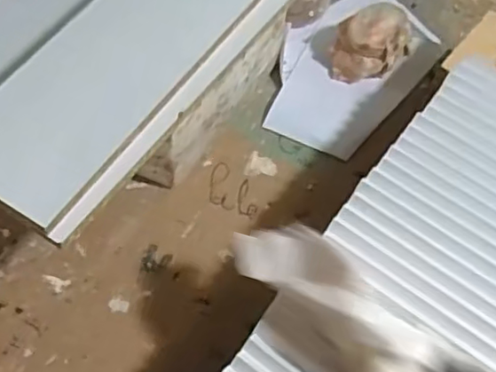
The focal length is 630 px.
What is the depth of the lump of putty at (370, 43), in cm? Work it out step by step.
Edges: (334, 40), (411, 40)
True size ≈ 9.0 cm
Apparent size = 411 − 334 = 77 px
Distance = focal length × true size / apparent size = 630 × 9.0 / 77 = 73.6 cm
